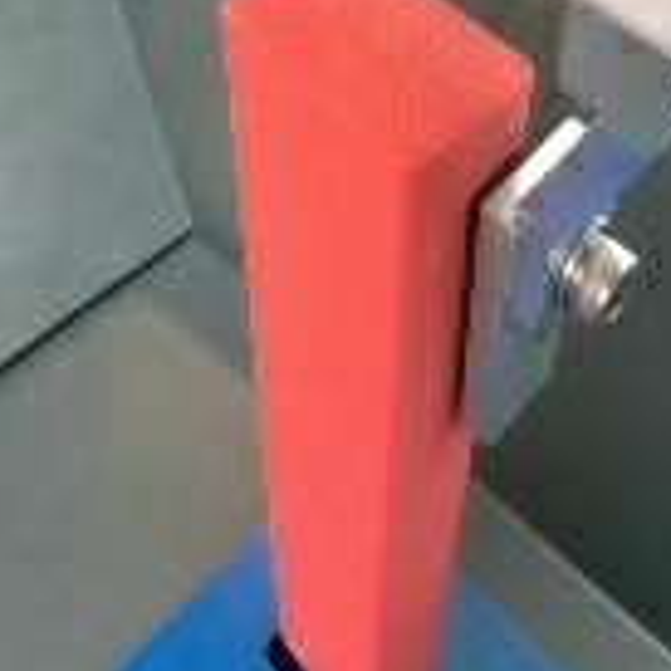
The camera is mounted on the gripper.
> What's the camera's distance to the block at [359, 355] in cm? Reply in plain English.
The block at [359, 355] appears at a camera distance of 12.5 centimetres.
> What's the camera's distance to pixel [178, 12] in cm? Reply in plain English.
Pixel [178, 12] appears at a camera distance of 40.2 centimetres.
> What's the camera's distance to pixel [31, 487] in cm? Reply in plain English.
Pixel [31, 487] appears at a camera distance of 33.5 centimetres.
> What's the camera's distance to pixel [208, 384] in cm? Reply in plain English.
Pixel [208, 384] appears at a camera distance of 36.7 centimetres.
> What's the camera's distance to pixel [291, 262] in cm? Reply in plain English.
Pixel [291, 262] appears at a camera distance of 13.0 centimetres.
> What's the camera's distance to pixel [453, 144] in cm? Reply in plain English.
Pixel [453, 144] appears at a camera distance of 10.3 centimetres.
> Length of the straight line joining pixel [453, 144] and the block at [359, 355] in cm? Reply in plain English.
From pixel [453, 144] to the block at [359, 355] it is 3.3 centimetres.
